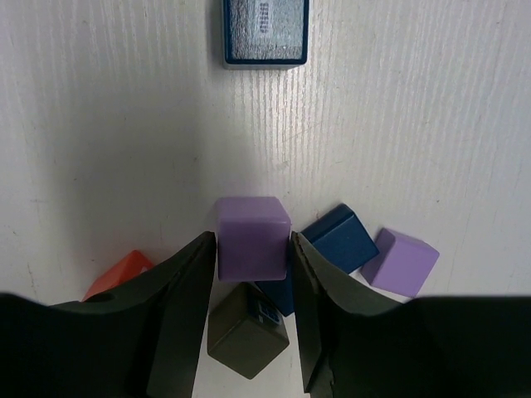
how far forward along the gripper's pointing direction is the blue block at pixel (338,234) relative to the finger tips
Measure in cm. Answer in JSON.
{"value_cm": 0.7}
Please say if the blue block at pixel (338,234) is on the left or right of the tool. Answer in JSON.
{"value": "right"}
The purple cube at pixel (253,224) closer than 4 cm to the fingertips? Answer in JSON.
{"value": true}
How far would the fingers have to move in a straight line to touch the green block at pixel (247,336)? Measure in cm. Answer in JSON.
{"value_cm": 4.5}
